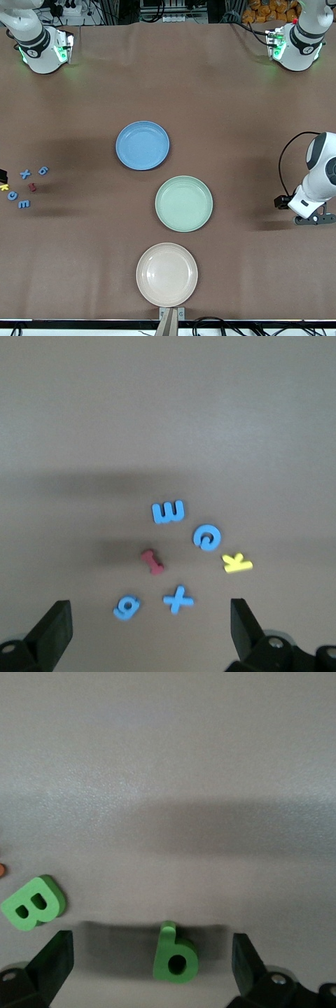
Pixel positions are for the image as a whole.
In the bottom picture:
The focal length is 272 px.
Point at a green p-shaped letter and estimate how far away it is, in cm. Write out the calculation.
Pixel: (175, 955)
Opposite edges: (156, 949), (197, 956)
Size in pixels = √((197 − 156)² + (956 − 949)²) = 42 px
Physical size ≈ 2.3 cm
Distance = focal length × physical size ÷ size in pixels = 272 × 2.3 ÷ 42 = 14.9 cm
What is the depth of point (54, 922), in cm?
16.1
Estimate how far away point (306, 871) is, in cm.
15.2
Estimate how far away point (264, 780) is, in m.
0.147
